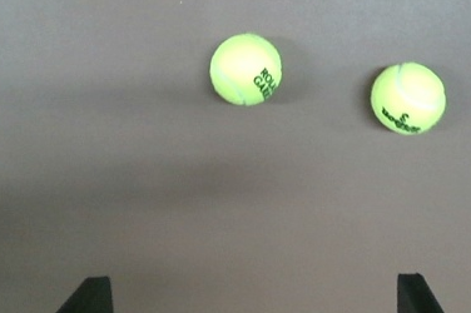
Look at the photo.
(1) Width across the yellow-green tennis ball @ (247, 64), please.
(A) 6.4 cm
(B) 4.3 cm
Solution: A
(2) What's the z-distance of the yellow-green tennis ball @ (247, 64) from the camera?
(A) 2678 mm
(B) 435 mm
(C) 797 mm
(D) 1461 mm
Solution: B
